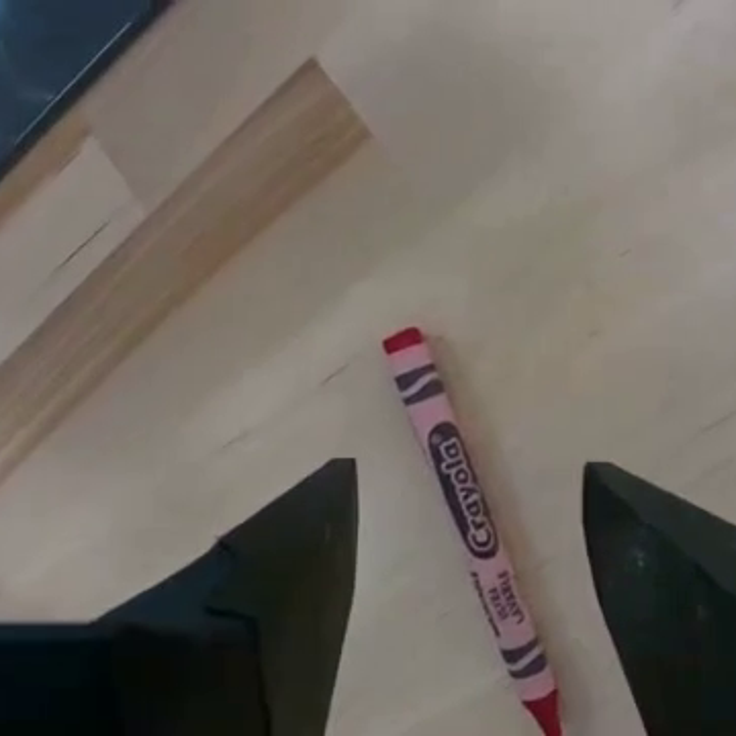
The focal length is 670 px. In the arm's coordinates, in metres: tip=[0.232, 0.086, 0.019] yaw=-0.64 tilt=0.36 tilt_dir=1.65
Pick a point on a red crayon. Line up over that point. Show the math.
Red crayon: pixel (418, 379)
Going straight down, the gripper lands at: (496, 454)
Gap right in the image ~ -0.016 m
Gap up in the image ~ 0.017 m
Image right, in the arm's axes = (cos(yaw), sin(yaw)) = (cos(-0.64), sin(-0.64)) = (0.802, -0.597)
Image up, in the arm's axes = (-sin(yaw), cos(yaw)) = (0.597, 0.802)
Move = gap right * image right + gap up * image up = -0.016 * (0.802, -0.597) + 0.017 * (0.597, 0.802) = (-0.003, 0.023) m
New position = tip + move = (0.232, 0.086) + (-0.003, 0.023) = (0.229, 0.109) m
Distance to move = sqrt((-0.003)**2 + 0.023**2) = 0.023 m
Already lined up (within 0.02 m)? 0.023 >= 0.02, so no
